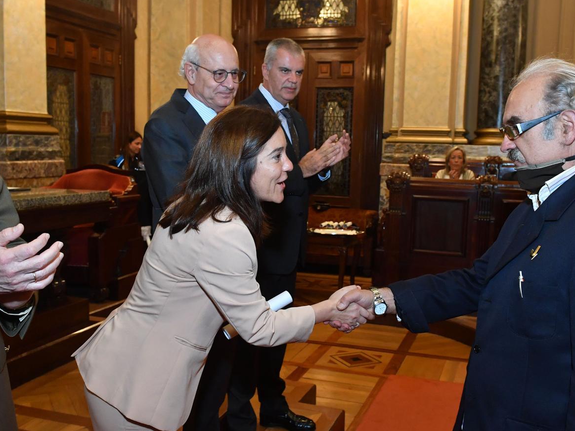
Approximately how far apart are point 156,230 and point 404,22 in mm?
6903

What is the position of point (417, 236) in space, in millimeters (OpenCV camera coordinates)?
(1255, 200, 6575)

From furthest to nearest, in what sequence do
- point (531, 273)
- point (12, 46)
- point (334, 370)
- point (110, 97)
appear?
1. point (110, 97)
2. point (12, 46)
3. point (334, 370)
4. point (531, 273)

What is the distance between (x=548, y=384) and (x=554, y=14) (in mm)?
8743

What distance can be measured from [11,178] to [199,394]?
4046 mm

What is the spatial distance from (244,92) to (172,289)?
7954 millimetres

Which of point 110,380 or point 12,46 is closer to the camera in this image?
point 110,380

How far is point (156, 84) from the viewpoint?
8.79 meters

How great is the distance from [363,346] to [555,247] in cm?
410

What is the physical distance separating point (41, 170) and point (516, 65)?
17.9ft

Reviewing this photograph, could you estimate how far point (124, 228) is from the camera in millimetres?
6219

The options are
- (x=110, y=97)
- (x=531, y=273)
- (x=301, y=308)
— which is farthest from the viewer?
(x=110, y=97)

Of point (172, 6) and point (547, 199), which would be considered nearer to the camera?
point (547, 199)

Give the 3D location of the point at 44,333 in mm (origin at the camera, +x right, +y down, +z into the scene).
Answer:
(-1538, 751, 4305)

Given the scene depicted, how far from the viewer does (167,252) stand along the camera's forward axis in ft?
5.91

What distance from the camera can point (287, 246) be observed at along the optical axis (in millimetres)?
3009

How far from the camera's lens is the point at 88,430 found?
3297mm

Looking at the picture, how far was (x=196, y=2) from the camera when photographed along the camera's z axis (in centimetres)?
870

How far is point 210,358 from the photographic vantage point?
2.53 meters

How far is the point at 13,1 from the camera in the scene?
5848 mm

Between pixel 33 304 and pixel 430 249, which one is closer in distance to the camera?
pixel 33 304

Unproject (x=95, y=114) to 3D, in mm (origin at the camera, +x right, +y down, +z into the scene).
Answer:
(-2235, -1170, 8012)

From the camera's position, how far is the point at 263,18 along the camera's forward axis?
9.37 metres
